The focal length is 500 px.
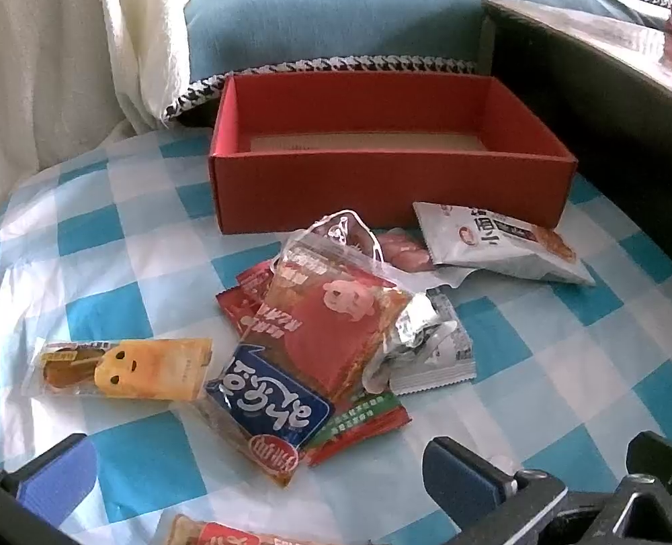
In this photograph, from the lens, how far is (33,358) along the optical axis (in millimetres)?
271

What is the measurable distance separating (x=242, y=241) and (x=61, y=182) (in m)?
0.222

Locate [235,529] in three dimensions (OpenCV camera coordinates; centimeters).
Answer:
(-4.6, 12.4, 21.5)

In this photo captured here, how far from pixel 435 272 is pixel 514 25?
353 mm

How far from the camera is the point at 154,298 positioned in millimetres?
321

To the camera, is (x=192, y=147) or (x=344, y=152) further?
(x=192, y=147)

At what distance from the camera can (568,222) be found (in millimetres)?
414

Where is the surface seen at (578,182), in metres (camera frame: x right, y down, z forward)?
(0.251, -0.095, 0.467)

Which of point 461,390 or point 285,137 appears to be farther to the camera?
point 285,137

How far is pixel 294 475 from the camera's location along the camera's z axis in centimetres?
24.1

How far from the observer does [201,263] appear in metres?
0.348

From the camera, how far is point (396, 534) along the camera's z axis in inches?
8.76

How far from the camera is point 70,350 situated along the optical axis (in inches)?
10.67

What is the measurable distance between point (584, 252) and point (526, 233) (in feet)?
0.237

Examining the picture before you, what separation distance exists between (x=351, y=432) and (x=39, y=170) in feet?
1.442

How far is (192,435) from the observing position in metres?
0.252

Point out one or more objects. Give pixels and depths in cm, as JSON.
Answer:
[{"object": "yellow packet", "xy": [135, 372], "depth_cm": 25.9}, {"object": "white packet", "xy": [498, 248], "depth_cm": 33.1}, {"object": "blue-and-white checked cloth", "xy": [592, 368], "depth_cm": 30.2}, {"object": "red box", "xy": [390, 187], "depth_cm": 36.2}]

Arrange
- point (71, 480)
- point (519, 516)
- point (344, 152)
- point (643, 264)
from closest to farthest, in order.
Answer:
point (519, 516), point (71, 480), point (344, 152), point (643, 264)
